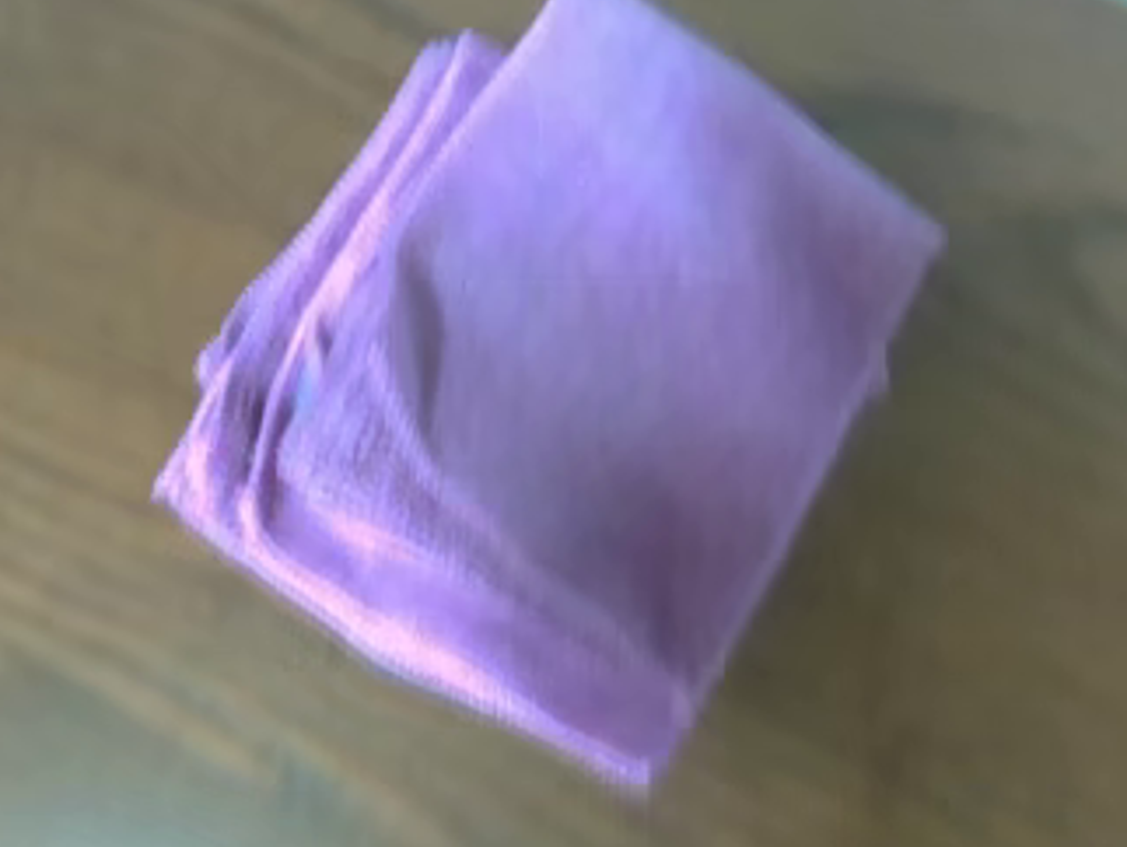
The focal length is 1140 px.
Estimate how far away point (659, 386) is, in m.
0.278
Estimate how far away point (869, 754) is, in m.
0.320
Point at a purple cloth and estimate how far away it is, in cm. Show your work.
Pixel: (544, 362)
Endpoints: (368, 655), (757, 82)
Span in the image = √((757 - 368)² + (655 - 82)²) = 693 px
Actual span ≈ 17.5 cm
Distance from the camera = focal length · actual span / span in the image = 1140 · 17.5 / 693 = 28.8 cm
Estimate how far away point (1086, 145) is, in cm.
36.9
